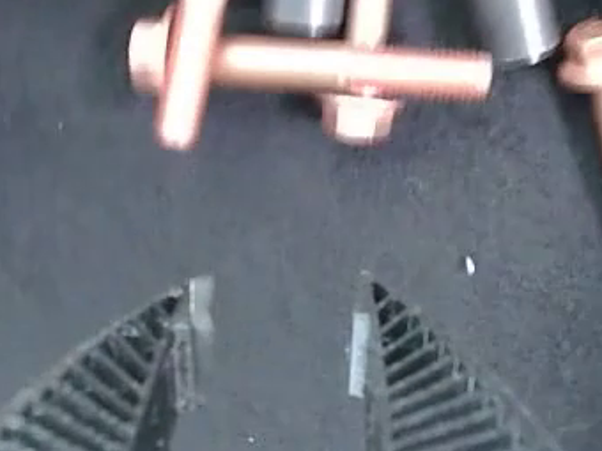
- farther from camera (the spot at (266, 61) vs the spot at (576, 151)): The spot at (576, 151)
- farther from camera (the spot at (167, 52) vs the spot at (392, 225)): The spot at (392, 225)
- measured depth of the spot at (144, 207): 186 millimetres
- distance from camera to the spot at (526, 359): 208 millimetres
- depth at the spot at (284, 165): 184 millimetres
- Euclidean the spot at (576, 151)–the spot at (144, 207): 100 millimetres
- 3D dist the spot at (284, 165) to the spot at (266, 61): 30 millimetres
